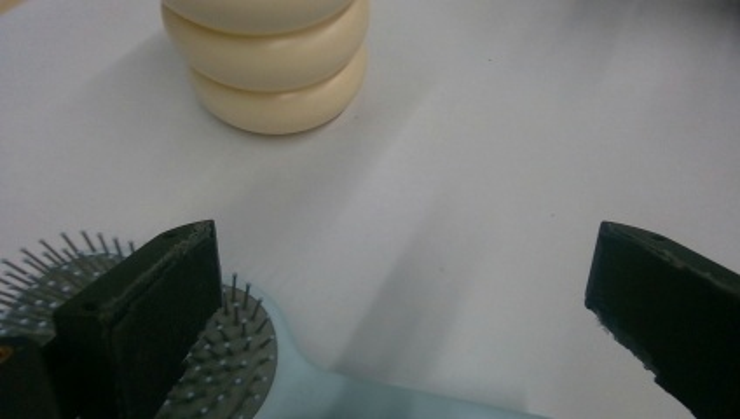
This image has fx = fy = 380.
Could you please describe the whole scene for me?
A pale blue hairbrush with a grey bristle pad lies on a plain whitish surface, partly hidden by a dark gripper finger. Behind it stands a glossy cream object with rounded, stacked rings, cut off by the top of the picture. A second dark gripper finger is visible on the right.
How far back from the lens is the handle at pixel (393, 402), in centimetres? Roughly is fine. Answer in a sentence.
Seen from the camera, the handle at pixel (393, 402) lies at a depth of 14 cm.
does the camera sit more than 52 cm from the spot at pixel (180, 102)
Answer yes or no.
no
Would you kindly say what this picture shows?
It shows a pale blue hairbrush and a cream ringed object on a whitish surface, seen between two dark gripper fingers.
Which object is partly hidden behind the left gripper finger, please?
The hairbrush.
What distance separates the spot at pixel (344, 383) from the camera, in centimetres? Roughly is fine. Answer in a sentence.
The scene depth at the spot at pixel (344, 383) is 15 cm.
